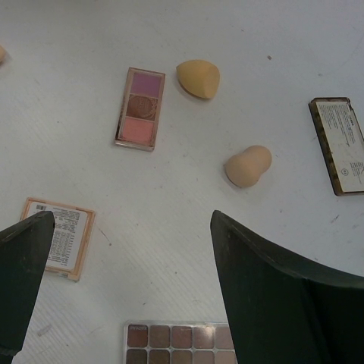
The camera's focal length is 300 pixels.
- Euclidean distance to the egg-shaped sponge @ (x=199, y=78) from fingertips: 25.1 centimeters
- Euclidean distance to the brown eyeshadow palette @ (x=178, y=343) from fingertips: 18.6 centimeters
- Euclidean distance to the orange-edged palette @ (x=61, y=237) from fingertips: 16.5 centimeters
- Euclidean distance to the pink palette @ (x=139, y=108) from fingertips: 23.1 centimeters
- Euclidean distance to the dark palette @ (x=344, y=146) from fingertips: 33.2 centimeters
